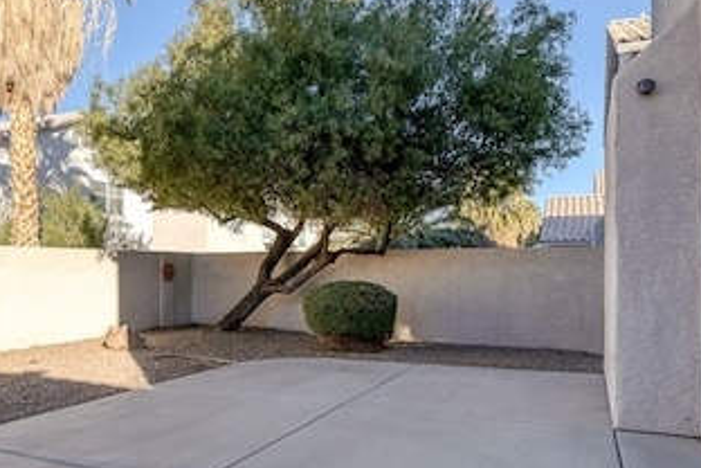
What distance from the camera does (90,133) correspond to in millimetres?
11985

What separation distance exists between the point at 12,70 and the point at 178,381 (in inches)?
241

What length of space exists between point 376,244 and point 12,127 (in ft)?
22.6

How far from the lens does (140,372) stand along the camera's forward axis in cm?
847

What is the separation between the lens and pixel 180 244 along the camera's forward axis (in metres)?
21.2

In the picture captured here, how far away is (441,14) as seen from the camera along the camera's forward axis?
33.7 feet

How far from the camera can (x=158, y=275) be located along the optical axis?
13707 millimetres

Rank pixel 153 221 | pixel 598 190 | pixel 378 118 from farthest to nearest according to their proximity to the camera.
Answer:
pixel 598 190 > pixel 153 221 > pixel 378 118

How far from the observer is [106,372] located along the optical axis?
27.5 feet

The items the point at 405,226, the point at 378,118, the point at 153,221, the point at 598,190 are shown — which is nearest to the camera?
the point at 378,118

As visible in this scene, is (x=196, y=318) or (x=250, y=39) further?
(x=196, y=318)

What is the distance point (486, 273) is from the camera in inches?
468

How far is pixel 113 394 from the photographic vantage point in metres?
7.00

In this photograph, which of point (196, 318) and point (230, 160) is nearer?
point (230, 160)

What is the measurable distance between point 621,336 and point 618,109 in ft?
6.64

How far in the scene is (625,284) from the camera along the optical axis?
5.77m

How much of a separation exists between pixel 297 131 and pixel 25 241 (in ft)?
17.4

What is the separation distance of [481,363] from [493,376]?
142cm

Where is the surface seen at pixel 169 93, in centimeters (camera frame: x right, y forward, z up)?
(-293, 1035, 224)

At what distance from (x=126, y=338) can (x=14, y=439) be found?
216 inches

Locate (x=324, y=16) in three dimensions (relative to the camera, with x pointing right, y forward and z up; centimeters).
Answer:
(-41, 975, 320)

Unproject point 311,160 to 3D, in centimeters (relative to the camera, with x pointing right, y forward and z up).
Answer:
(-63, 995, 110)

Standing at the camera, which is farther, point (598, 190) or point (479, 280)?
point (598, 190)
